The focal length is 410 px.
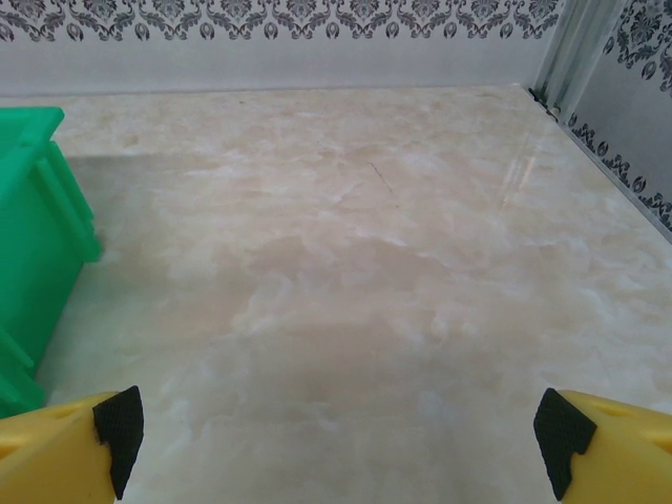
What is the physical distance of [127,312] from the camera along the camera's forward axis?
0.712ft

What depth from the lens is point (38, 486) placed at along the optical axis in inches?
2.44

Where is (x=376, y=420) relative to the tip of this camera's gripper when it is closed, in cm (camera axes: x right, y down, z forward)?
(1.7, 3.8, 9.0)

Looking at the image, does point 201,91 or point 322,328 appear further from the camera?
point 201,91

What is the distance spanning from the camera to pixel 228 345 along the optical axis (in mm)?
206

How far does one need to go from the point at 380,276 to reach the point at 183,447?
0.435 ft

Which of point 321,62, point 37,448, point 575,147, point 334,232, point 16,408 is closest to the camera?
point 37,448

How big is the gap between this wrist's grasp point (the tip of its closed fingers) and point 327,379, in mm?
105

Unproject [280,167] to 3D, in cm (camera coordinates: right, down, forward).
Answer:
(-4.2, -6.7, 31.3)

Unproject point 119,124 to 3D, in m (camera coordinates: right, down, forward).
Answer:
(-0.183, -0.112, 0.346)

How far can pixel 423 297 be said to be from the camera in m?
0.232

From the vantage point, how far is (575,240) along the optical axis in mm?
268

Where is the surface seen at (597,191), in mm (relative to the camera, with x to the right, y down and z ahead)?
(197, -49, 308)

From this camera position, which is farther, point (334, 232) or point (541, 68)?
point (541, 68)

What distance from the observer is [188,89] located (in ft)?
1.362

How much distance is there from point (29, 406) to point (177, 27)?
1.145ft

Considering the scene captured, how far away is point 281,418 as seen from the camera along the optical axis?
18.2 centimetres

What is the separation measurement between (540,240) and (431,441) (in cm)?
15.7

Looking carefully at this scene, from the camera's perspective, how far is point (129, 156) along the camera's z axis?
0.315m

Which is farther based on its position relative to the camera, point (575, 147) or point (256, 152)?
point (575, 147)

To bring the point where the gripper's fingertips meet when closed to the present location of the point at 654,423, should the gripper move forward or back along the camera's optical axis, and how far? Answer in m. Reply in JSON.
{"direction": "back", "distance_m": 0.020}

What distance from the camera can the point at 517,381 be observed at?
19.8 centimetres

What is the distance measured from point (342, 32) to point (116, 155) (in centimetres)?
24.2

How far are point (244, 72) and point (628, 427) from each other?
43.1 cm

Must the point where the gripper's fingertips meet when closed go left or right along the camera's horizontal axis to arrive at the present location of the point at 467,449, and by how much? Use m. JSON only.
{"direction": "right", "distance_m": 0.056}

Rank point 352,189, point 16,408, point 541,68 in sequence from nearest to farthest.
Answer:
point 16,408, point 352,189, point 541,68

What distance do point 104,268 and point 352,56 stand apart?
31.5cm
